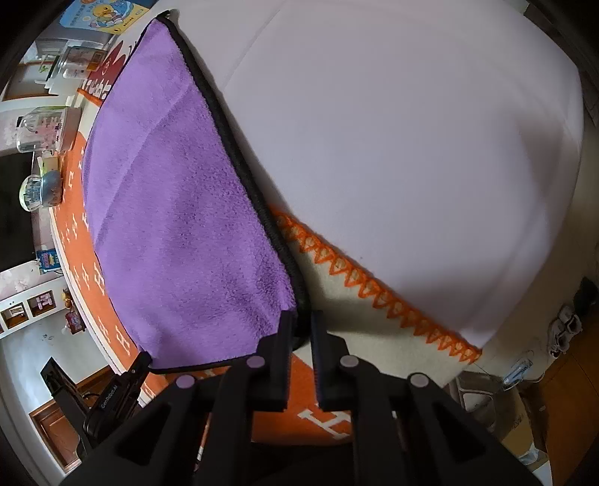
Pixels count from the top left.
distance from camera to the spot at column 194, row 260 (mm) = 147
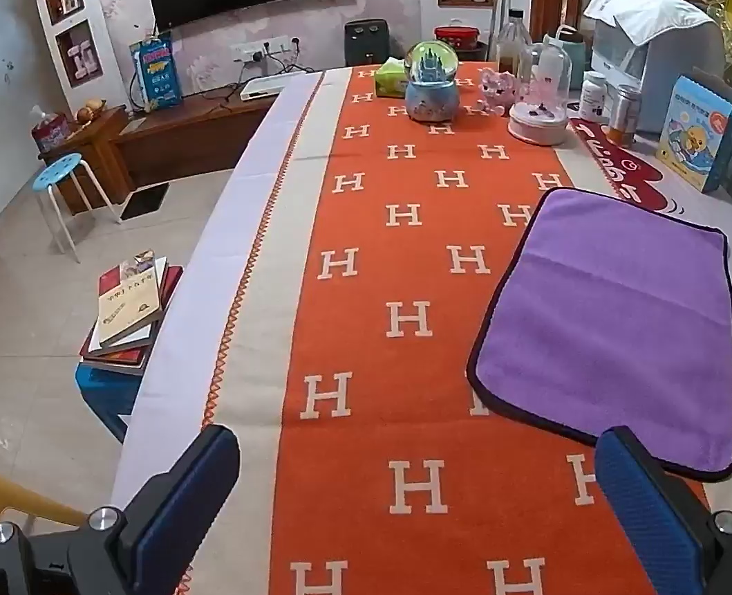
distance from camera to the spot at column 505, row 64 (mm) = 749
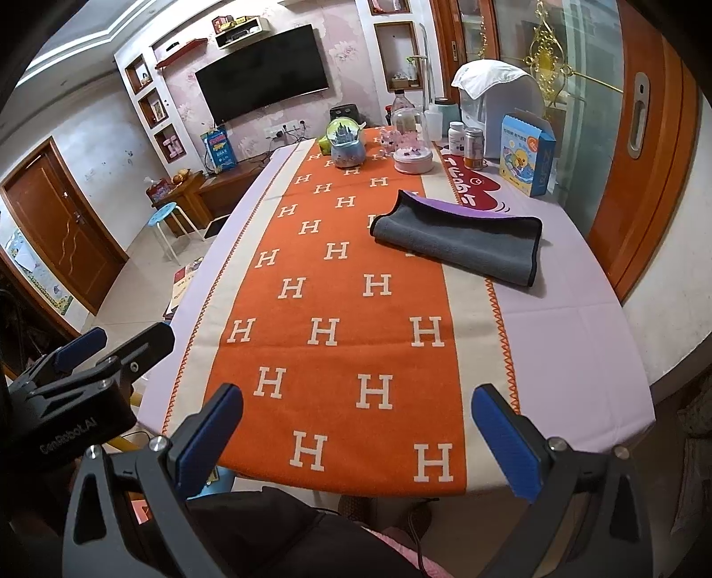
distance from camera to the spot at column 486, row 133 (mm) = 561
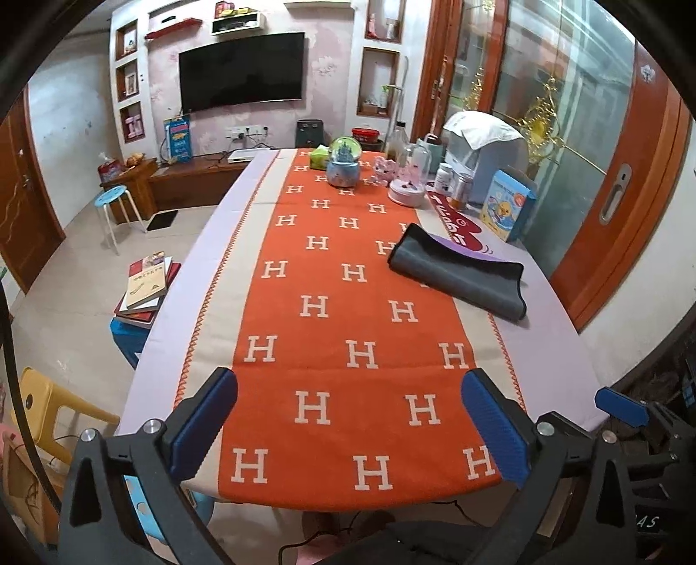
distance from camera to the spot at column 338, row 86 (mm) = 1675
